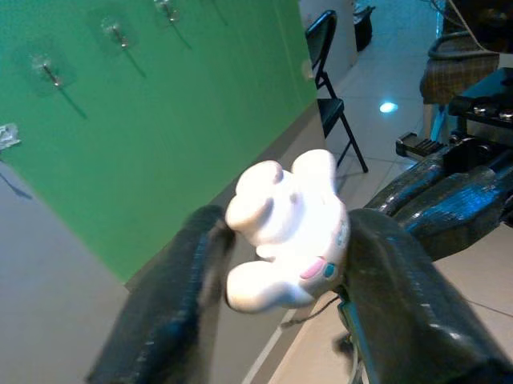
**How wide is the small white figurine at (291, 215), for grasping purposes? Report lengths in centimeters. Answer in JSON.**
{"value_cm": 3.0}

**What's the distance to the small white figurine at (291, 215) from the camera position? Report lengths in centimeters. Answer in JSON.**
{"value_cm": 8.5}

